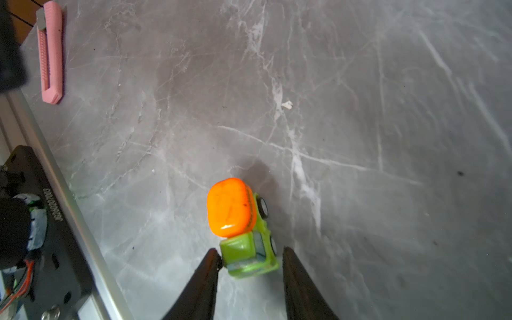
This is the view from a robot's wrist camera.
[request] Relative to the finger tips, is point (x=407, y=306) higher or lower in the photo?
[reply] In the photo, point (x=407, y=306) appears lower than the finger tips.
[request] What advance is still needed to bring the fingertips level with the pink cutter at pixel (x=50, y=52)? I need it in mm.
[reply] It's 199 mm.
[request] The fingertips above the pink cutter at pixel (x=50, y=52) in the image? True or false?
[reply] False.
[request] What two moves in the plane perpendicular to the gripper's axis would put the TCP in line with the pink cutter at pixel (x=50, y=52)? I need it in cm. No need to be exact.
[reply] You'd move 25 cm left and 9 cm up.
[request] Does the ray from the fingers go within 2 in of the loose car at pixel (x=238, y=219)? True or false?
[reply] true
